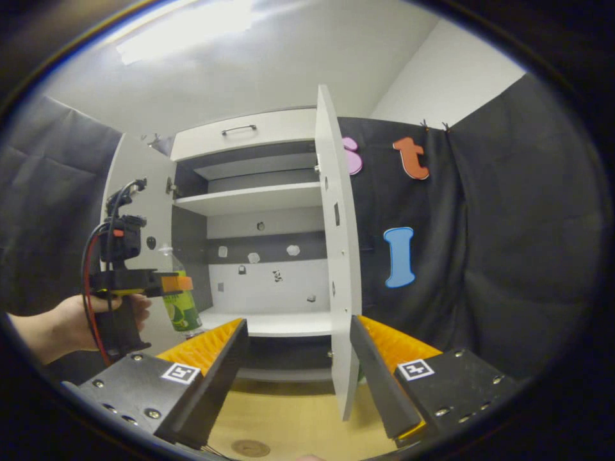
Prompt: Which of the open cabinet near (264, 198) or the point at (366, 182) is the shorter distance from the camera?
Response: open cabinet near (264, 198)

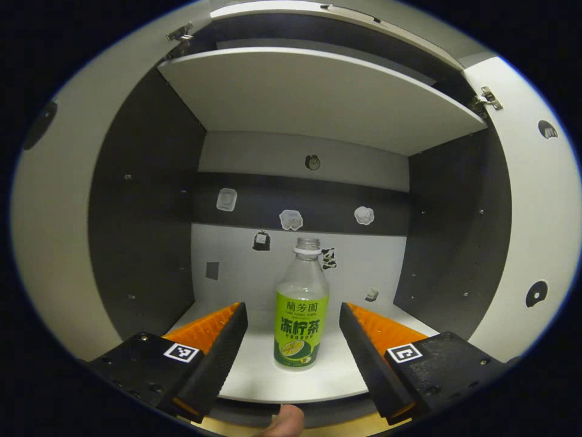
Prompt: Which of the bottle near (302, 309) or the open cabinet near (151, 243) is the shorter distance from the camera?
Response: bottle

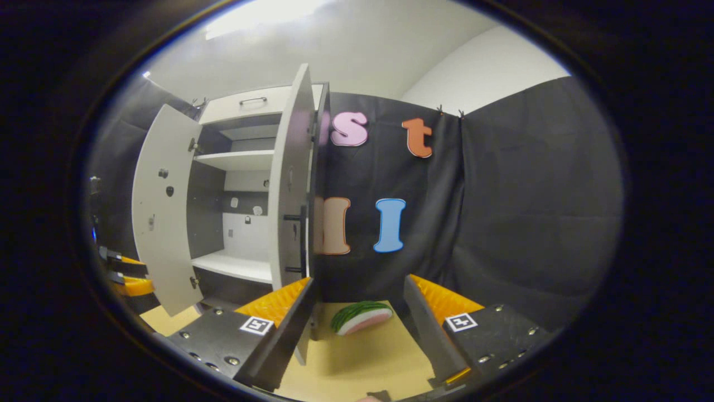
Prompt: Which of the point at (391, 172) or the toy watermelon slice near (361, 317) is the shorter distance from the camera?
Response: toy watermelon slice near (361, 317)

